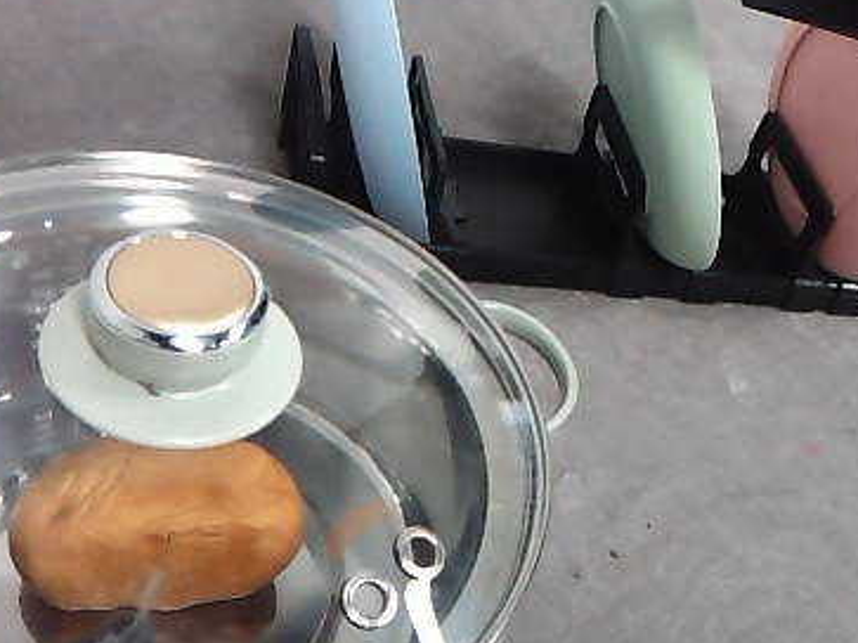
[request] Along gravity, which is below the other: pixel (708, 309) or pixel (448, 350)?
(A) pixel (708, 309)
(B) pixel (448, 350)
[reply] (A)
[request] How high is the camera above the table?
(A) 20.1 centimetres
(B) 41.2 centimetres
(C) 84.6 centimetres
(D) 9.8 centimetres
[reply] (B)
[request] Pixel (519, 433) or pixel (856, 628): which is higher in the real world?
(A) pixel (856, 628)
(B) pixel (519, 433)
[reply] (B)
